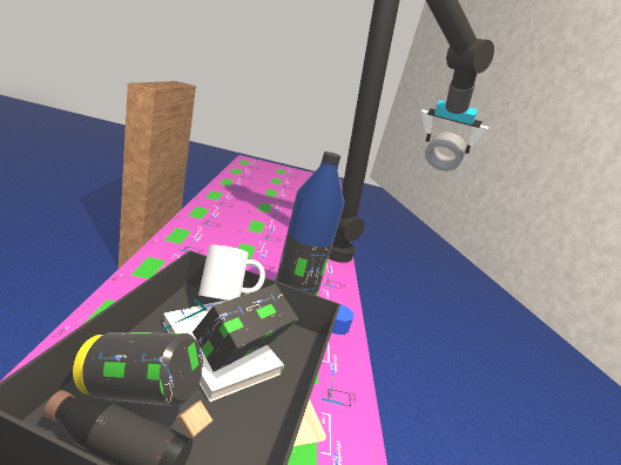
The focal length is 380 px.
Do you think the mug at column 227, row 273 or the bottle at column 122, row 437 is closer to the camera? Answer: The bottle.
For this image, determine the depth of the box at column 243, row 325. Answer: 51.0 centimetres.
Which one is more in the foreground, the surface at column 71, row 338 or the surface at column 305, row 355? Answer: The surface at column 71, row 338.
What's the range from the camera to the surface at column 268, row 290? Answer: 57.7 centimetres.
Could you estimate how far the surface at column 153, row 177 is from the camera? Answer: 183.1 centimetres.
